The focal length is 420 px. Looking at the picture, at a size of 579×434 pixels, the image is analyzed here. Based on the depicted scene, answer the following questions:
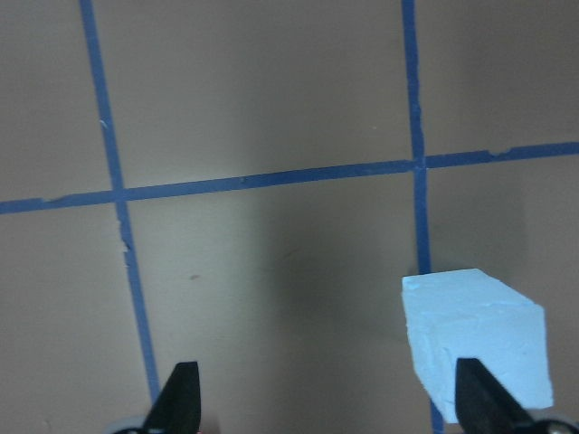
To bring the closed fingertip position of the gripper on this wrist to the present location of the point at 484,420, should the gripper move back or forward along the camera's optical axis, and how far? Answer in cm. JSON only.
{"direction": "back", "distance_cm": 3.8}

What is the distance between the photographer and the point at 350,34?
1.037 feet

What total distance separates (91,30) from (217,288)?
0.22m

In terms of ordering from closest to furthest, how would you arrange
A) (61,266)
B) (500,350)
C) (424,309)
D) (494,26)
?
(500,350), (424,309), (494,26), (61,266)

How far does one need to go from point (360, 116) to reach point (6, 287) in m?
0.33

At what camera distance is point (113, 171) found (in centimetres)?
33.6

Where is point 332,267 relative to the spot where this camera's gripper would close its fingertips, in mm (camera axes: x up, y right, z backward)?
(18, 21, -182)

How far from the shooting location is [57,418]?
1.215 ft

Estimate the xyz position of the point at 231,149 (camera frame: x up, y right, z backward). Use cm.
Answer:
(5.5, -4.8, -33.1)

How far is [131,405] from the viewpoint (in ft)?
1.20

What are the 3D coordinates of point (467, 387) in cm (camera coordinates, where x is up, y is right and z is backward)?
(-5.4, 5.6, -13.4)

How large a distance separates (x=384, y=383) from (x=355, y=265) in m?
0.11

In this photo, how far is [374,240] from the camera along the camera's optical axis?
339 millimetres

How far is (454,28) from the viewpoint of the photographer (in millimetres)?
313

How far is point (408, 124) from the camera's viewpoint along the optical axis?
325 millimetres

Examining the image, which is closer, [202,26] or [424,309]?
[424,309]

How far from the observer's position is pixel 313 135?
328mm

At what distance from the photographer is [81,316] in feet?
1.17

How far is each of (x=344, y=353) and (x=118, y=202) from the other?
0.738ft

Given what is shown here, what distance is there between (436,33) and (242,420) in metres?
0.35

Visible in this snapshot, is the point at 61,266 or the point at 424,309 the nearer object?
the point at 424,309

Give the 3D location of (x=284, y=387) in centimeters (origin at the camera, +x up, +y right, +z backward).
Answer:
(-14.5, -0.6, -35.9)

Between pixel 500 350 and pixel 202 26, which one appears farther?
pixel 202 26

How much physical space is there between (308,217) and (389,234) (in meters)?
0.07

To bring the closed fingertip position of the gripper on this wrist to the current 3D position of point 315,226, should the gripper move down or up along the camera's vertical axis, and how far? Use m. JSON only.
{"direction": "up", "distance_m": 0.051}

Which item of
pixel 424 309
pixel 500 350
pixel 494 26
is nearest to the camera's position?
pixel 500 350

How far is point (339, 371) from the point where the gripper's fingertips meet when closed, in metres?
0.21
